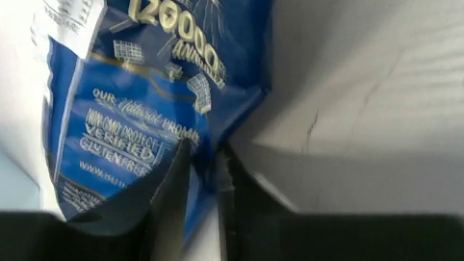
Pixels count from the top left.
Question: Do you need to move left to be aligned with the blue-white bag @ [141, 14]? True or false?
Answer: true

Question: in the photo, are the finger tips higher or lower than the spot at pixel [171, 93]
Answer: The finger tips are lower in the photo.

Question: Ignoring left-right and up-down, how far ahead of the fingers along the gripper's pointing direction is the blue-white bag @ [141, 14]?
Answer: 0.022 m or so.

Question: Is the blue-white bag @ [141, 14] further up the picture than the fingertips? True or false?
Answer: True.

